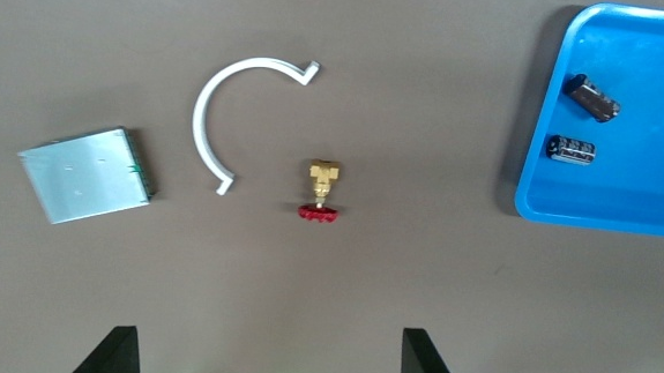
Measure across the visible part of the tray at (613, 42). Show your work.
Real size ≈ 26.8 cm
Opposite edges: (588, 226), (613, 3)
Size in pixels = sqrt((613 - 588)^2 + (226 - 3)^2) = 224 px
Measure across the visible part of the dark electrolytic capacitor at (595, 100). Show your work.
Real size ≈ 6.7 cm
Opposite edges: (570, 80), (613, 116)
Size in pixels = sqrt((613 - 570)^2 + (116 - 80)^2) = 56 px
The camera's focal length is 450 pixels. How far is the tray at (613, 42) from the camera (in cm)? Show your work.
Distance from the camera = focal length * real size / size in pixels = 450 * 26.8 / 224 = 53.8 cm
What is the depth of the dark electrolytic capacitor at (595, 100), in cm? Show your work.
Distance from the camera = focal length * real size / size in pixels = 450 * 6.7 / 56 = 53.8 cm
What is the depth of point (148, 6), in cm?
51.1
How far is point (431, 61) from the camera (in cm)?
53.3
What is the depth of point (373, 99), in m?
0.548
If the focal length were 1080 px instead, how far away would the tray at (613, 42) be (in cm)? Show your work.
Distance from the camera = focal length * real size / size in pixels = 1080 * 26.8 / 224 = 129.2 cm
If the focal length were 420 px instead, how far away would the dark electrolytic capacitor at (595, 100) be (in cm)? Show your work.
Distance from the camera = focal length * real size / size in pixels = 420 * 6.7 / 56 = 50.2 cm
